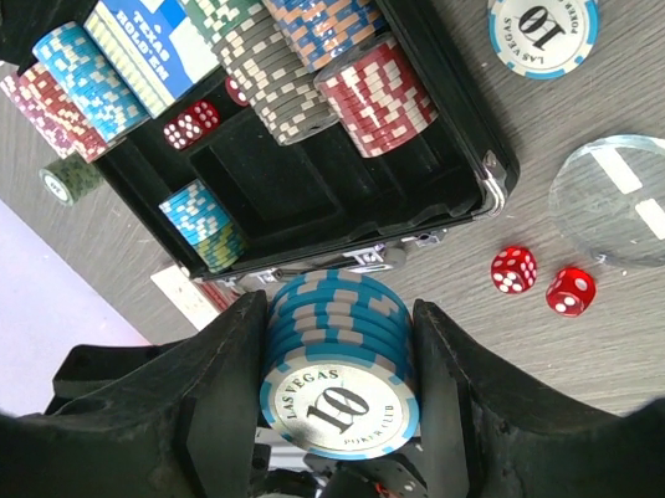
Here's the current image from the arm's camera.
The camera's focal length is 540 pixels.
Measured in 3D, the distance from the surface at <323, 203> to the surface at <318, 360> is 21.2 cm.
Measured in 3D, the distance from the surface at <541, 19> to the surface at <240, 471> is 18.3 cm.
Measured in 3D, the distance from the surface at <22, 131> to the surface at <189, 396> is 54.9 cm.
